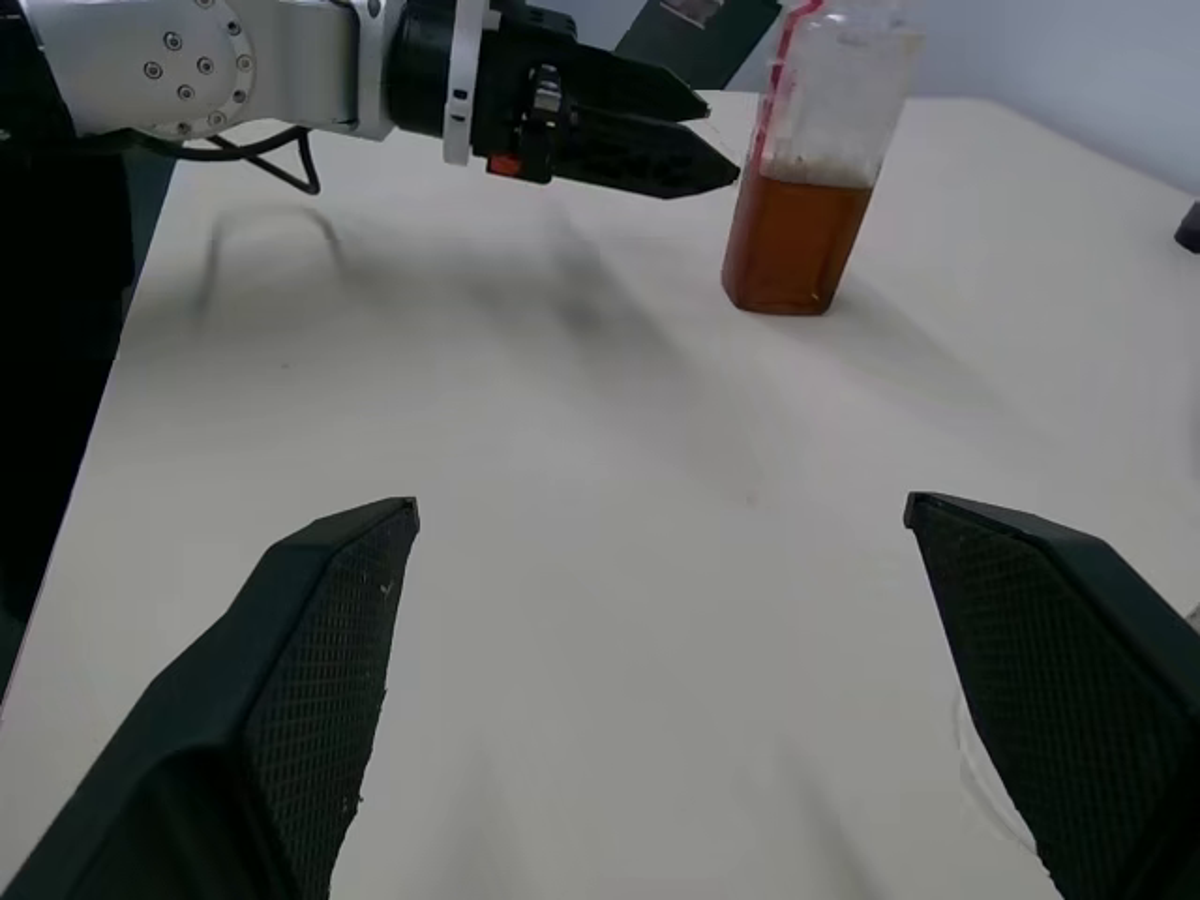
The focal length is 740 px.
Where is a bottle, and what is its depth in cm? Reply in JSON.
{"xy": [831, 107], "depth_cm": 31.6}
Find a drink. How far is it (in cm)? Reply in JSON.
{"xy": [794, 233], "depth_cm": 35.2}
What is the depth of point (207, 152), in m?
0.35
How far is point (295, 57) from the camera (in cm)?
28.3
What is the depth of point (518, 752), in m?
0.19
